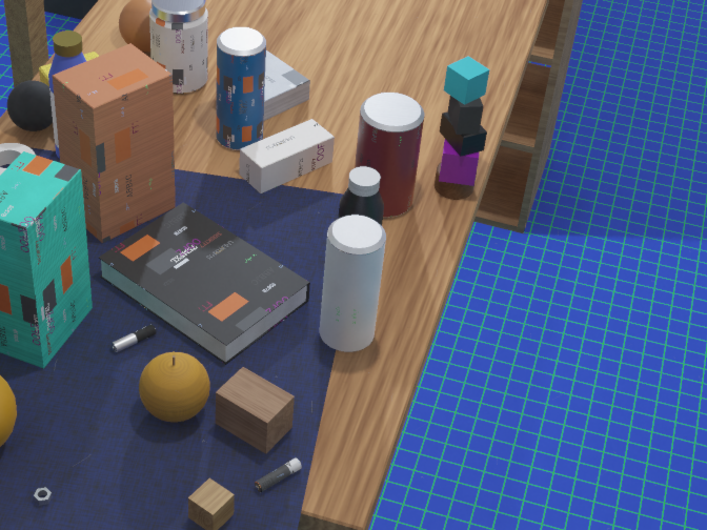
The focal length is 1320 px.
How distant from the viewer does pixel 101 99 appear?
49.16 inches

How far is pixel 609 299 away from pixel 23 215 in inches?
71.80

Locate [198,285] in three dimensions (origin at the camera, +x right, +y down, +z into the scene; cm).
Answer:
(-15.0, 2.0, 128.0)

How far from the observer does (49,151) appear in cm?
145.7

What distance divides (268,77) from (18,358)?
0.491 metres

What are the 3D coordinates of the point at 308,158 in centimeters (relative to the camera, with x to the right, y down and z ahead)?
(-4.9, -11.7, 144.8)

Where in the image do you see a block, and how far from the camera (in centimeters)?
(466,80), 134.7 centimeters

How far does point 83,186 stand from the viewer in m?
1.327

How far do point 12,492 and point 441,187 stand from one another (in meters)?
0.577

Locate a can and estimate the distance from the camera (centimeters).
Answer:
(391, 146), 134.6 centimeters

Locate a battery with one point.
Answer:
(278,475)

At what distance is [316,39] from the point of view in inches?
65.45

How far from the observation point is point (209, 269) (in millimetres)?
1297

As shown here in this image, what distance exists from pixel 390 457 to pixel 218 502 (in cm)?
17.8

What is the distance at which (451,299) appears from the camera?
2.711 m

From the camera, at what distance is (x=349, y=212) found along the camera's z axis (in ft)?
4.235

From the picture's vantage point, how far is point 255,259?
1314mm
